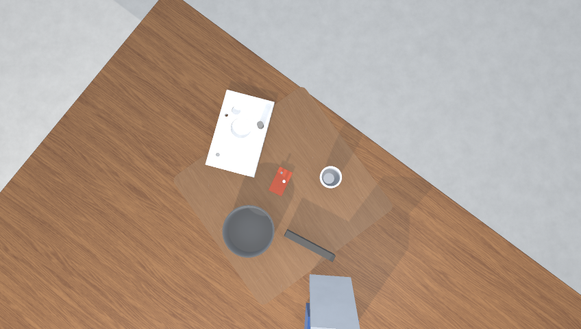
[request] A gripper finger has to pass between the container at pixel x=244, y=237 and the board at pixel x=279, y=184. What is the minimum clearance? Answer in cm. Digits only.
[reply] 5
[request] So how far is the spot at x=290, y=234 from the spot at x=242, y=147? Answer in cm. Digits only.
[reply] 25
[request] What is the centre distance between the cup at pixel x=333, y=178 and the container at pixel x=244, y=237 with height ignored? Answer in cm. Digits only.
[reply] 24
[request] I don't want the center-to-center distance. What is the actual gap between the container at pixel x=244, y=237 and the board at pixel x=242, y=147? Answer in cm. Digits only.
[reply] 7
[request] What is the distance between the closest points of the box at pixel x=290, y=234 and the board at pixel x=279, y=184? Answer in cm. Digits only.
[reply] 8
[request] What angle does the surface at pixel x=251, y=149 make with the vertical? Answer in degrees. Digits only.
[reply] 90
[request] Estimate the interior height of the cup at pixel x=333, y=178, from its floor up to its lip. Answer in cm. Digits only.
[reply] 5
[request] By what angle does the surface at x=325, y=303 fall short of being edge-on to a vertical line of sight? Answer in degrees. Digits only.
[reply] 26
